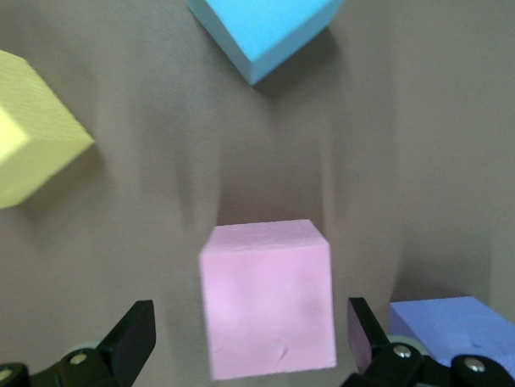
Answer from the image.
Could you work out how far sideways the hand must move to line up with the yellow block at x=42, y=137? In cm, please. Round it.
Best guess: 9 cm left.
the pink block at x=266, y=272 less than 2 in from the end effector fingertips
yep
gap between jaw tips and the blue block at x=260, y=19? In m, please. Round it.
About 0.13 m.
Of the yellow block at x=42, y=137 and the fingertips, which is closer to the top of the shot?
The yellow block at x=42, y=137 is nearer the top of the shot than the fingertips.
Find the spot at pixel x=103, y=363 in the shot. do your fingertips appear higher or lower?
The fingertips are higher in the shot.
